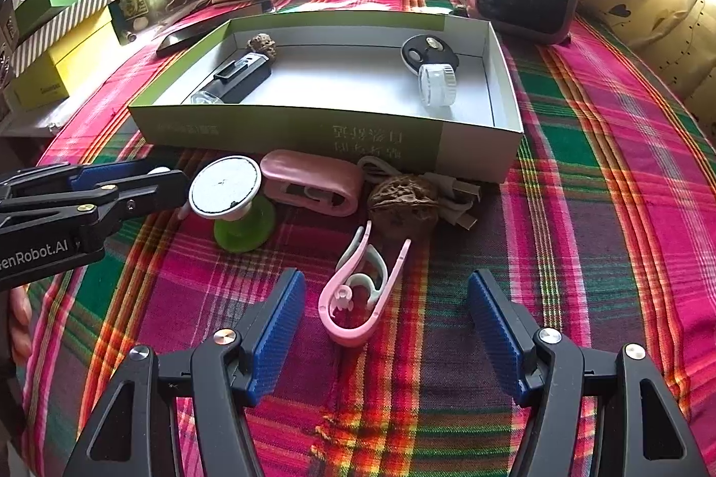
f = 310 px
From where this photo was taken, how far away is the walnut at <401, 203> in centimeters? Return JSON.
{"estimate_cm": 12.2}
Before the grasp: does the walnut at <401, 203> fit within a 1.5 cm grip aperture? Return JSON.
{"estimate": false}
